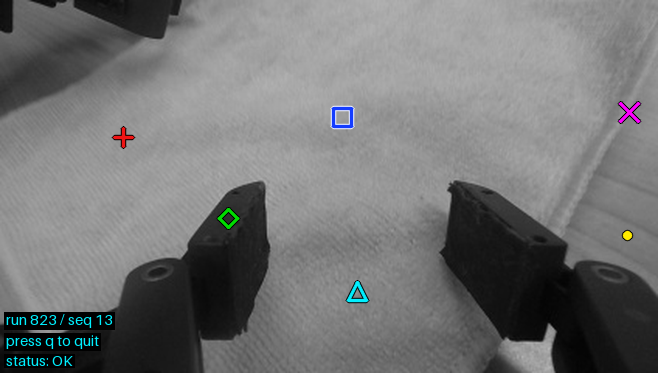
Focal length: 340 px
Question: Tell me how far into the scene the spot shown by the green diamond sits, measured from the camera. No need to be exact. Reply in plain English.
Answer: That's 77 mm.

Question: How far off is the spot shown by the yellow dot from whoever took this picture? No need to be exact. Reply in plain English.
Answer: The depth is 102 mm.

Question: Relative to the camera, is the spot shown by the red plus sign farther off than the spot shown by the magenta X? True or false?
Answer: True

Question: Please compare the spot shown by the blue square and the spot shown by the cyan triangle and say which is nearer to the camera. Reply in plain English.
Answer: The spot shown by the cyan triangle is nearer the lens.

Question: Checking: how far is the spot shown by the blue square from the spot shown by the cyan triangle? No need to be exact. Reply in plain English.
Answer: It comes to 83 mm.

